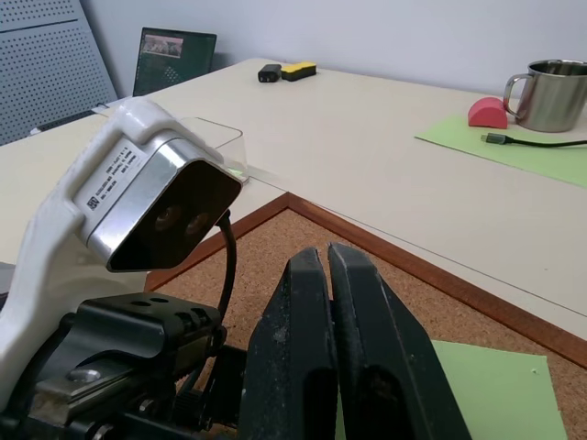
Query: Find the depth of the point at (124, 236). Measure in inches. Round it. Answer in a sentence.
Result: The point at (124, 236) has a depth from the camera of 4 in.
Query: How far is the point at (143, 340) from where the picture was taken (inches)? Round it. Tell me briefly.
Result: The point at (143, 340) is at a depth of 4 in.
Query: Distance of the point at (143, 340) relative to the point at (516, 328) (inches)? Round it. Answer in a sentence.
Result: The segment joining the point at (516, 328) and the point at (143, 340) has a length of 9 in.
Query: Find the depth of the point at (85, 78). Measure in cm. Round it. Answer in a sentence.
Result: From the viewpoint of this photo, the point at (85, 78) is 127 cm away.
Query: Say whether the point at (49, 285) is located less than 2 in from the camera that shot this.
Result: No
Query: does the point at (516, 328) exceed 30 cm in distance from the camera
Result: No
